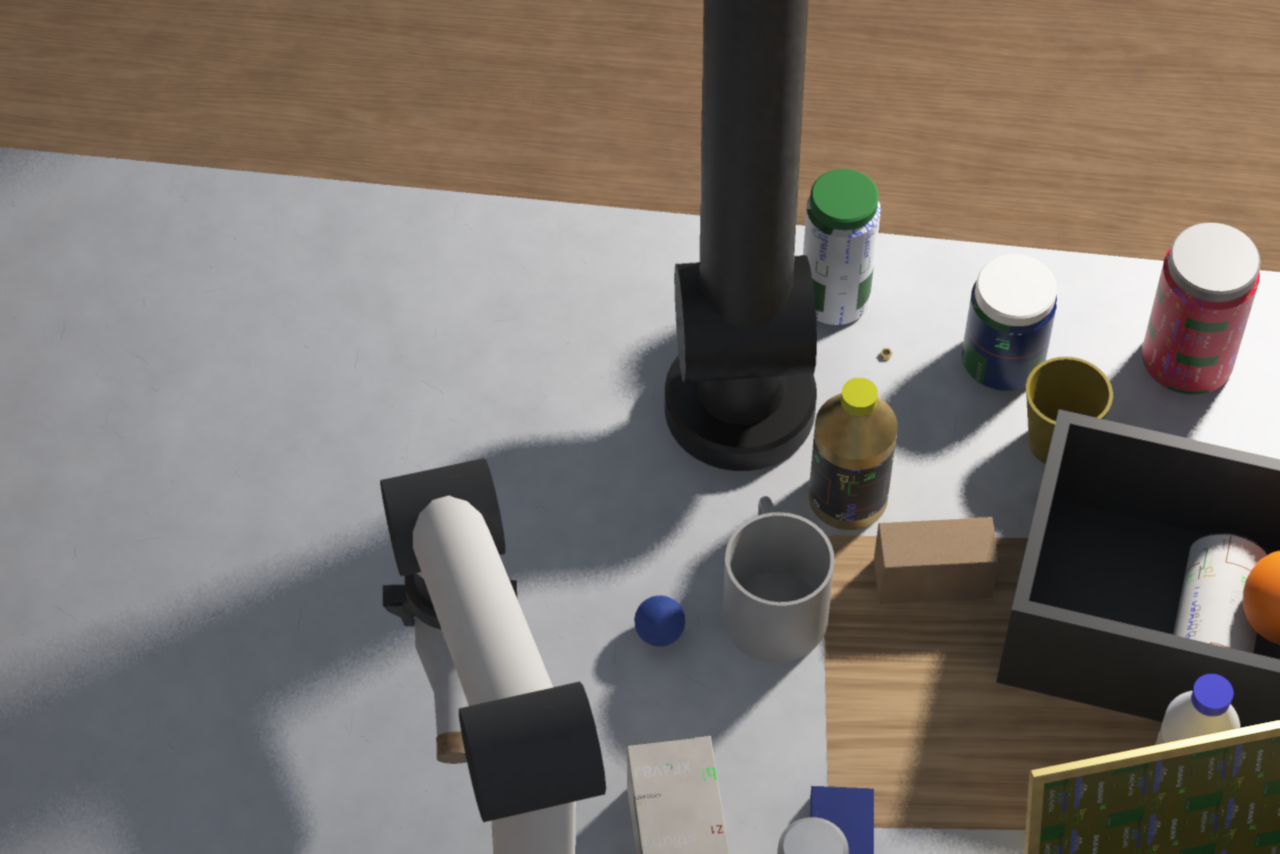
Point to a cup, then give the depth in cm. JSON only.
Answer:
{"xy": [1063, 392], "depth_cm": 249.1}

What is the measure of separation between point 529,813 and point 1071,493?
82.6 cm

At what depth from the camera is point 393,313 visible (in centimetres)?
258.5

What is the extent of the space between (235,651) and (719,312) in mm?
494

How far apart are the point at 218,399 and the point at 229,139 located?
1234 millimetres

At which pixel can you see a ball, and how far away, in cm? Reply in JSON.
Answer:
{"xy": [659, 620], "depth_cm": 235.9}

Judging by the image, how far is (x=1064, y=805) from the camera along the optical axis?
2.134 metres

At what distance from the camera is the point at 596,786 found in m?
1.745

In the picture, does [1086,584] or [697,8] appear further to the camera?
[697,8]

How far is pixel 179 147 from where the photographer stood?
369.8cm

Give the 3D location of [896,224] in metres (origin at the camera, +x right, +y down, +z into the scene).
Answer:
(0.326, -0.257, 3.628)

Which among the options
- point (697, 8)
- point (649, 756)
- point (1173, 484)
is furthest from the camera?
point (697, 8)

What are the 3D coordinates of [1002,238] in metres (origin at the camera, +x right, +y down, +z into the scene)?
(0.459, -0.239, 3.615)

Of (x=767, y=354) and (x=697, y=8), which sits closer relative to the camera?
(x=767, y=354)

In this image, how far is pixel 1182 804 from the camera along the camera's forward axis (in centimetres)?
216.4

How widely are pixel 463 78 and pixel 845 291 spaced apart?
52.97 inches

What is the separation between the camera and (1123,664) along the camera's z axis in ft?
7.528

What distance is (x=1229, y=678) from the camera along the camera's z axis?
7.442 feet

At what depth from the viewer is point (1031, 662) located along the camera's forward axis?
233.1cm
